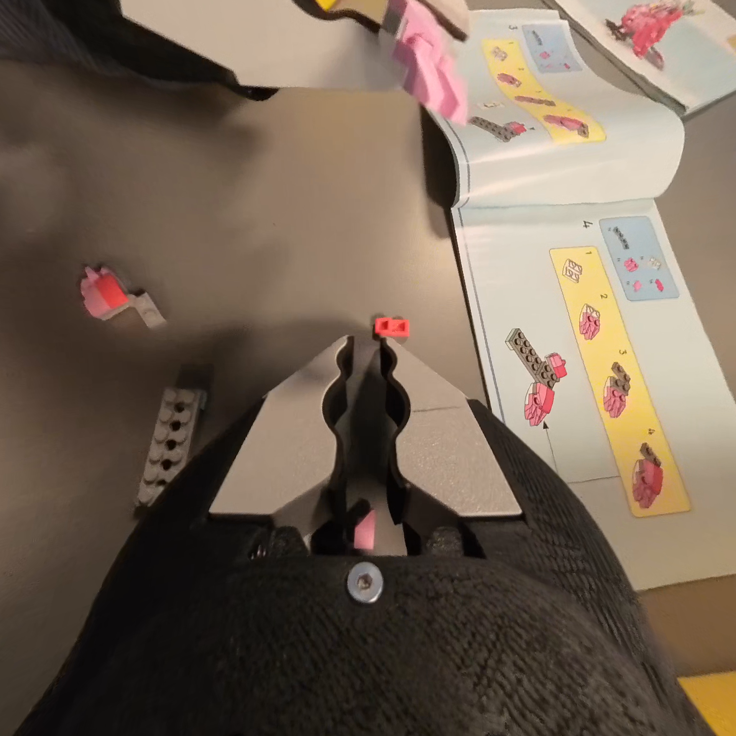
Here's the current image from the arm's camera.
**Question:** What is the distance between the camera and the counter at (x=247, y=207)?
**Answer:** 175 mm

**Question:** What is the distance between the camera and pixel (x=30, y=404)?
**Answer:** 139 mm

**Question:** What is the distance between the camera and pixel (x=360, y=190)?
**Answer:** 182 mm

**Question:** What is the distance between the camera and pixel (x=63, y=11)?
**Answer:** 101 mm

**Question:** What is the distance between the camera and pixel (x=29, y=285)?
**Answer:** 154 mm

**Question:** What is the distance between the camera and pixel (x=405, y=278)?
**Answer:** 168 mm

